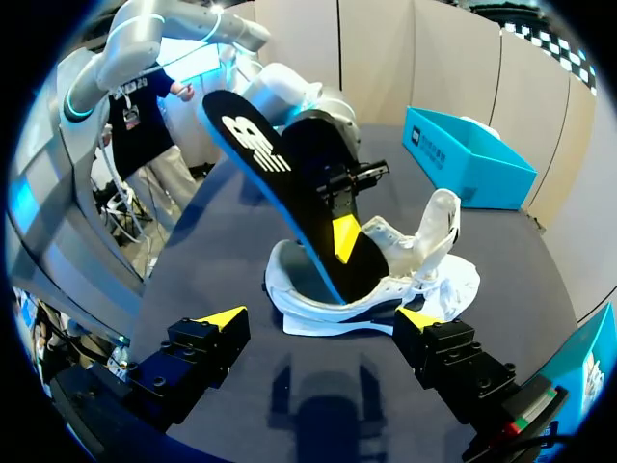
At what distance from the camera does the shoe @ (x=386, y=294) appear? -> 17.6 cm
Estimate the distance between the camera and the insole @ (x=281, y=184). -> 13.1 cm
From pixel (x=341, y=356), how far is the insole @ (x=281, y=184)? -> 21.0 cm
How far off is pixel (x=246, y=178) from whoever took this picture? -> 50.0 cm
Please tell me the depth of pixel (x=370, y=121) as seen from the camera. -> 151.9 cm
